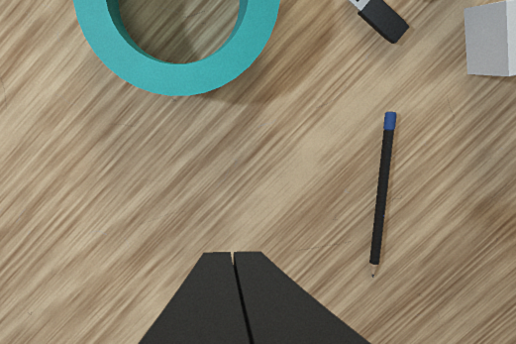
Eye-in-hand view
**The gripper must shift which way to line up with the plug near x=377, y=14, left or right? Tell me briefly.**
Right!

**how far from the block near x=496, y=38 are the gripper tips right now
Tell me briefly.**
9.6 inches in a straight line.

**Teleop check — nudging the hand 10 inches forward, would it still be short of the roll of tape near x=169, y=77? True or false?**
false

